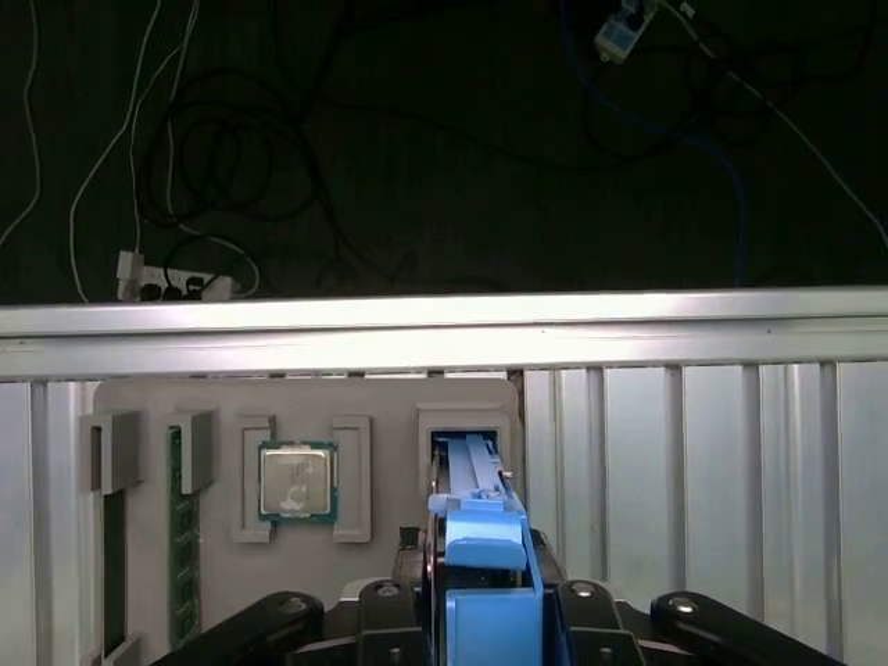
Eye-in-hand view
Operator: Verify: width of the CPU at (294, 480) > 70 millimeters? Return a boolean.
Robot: false
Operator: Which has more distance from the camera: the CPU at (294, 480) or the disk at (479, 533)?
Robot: The CPU is farther.
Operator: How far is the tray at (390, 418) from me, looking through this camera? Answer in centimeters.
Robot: I'd say 27.1 centimeters.
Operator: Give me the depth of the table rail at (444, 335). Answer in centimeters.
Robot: Looks like 28.0 centimeters.
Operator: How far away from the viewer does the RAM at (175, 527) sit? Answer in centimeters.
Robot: 25.2 centimeters.
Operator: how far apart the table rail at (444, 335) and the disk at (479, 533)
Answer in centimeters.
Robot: ~15.6 centimeters
